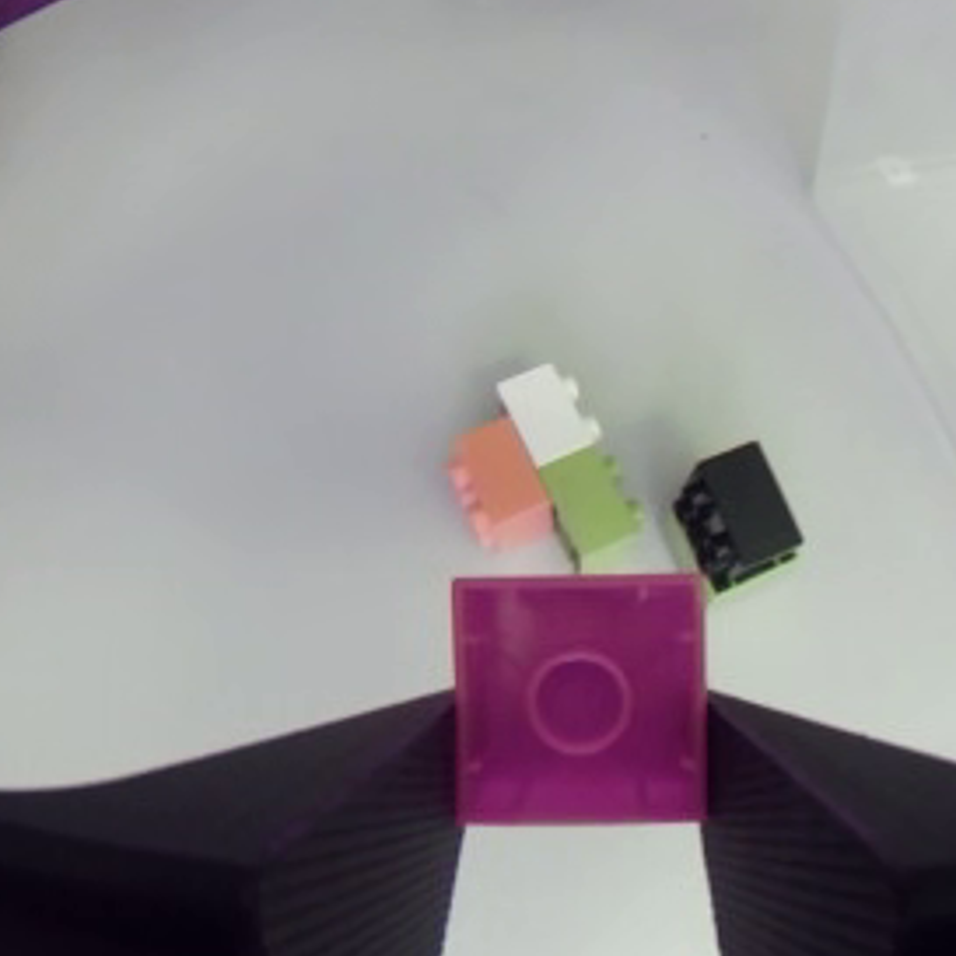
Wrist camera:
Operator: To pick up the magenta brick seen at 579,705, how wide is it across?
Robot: approx. 3.0cm
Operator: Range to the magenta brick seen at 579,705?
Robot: approx. 9.5cm
